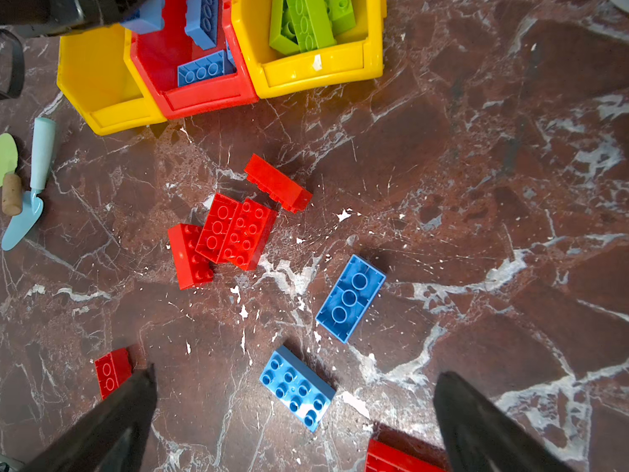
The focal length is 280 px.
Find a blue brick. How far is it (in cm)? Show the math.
Position in the image: (353, 294)
Opposite edges: (330, 332), (370, 265)
Size in pixels = √((370 - 330)² + (332 - 265)²) = 78 px
Physical size ≈ 6.5 cm
Distance from the camera = focal length · physical size / size in pixels = 280 · 6.5 / 78 = 23.3 cm
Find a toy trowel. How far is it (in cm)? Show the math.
Position in the image: (22, 222)
Opposite edges: (17, 244), (51, 120)
Size in pixels = √((51 - 17)² + (244 - 120)²) = 129 px
Physical size ≈ 18.5 cm
Distance from the camera = focal length · physical size / size in pixels = 280 · 18.5 / 129 = 40.2 cm
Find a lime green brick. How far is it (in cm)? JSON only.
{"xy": [280, 43], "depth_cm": 28.1}
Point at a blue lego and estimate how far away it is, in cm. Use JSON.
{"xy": [289, 378], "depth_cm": 25.8}
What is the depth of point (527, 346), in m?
0.212
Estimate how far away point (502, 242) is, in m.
0.224
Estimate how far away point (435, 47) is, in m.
0.256
